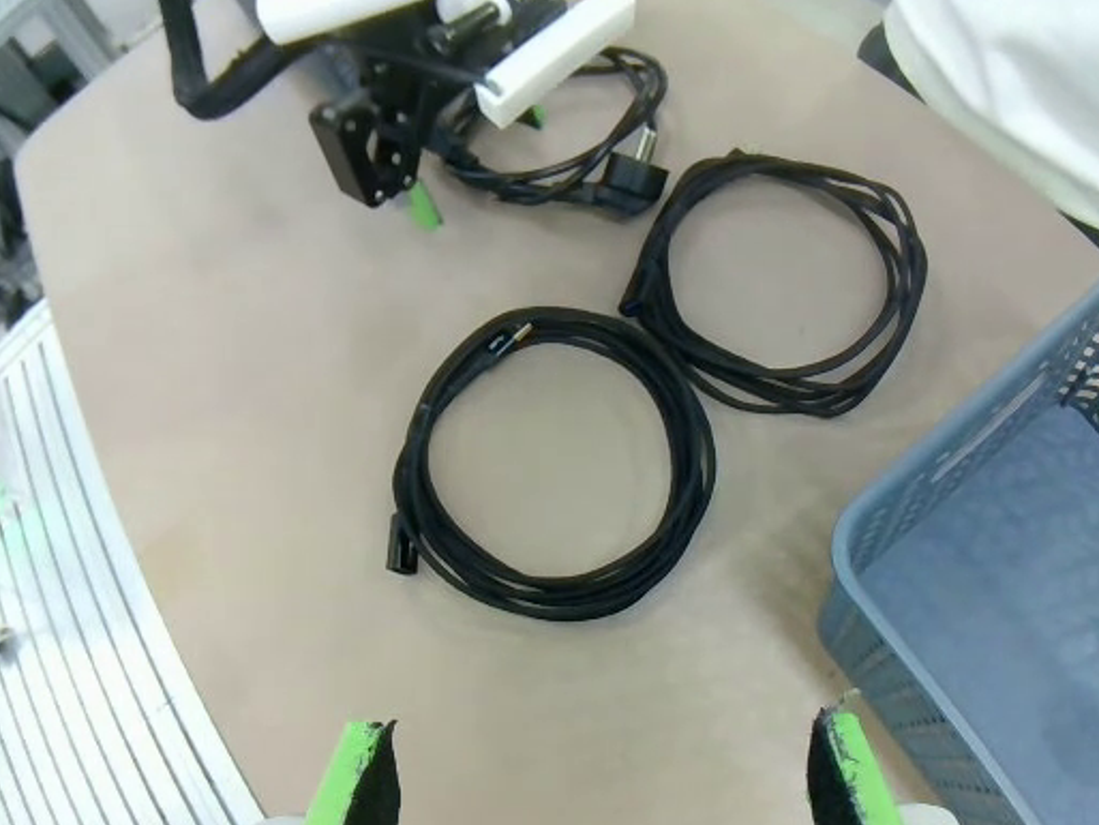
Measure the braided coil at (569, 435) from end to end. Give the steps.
Actual size ≈ 16.4 cm
Opposite edges: (505, 609), (613, 318)
Apparent size = sqrt((613 - 505)^2 + (609 - 318)^2) = 310 px
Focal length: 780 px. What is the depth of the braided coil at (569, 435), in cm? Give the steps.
Distance from the camera = focal length * actual size / apparent size = 780 * 16.4 / 310 = 41.3 cm
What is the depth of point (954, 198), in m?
0.42
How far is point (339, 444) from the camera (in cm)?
42.9
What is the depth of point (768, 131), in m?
0.46
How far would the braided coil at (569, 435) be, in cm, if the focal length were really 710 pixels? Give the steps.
Distance from the camera = focal length * actual size / apparent size = 710 * 16.4 / 310 = 37.6 cm
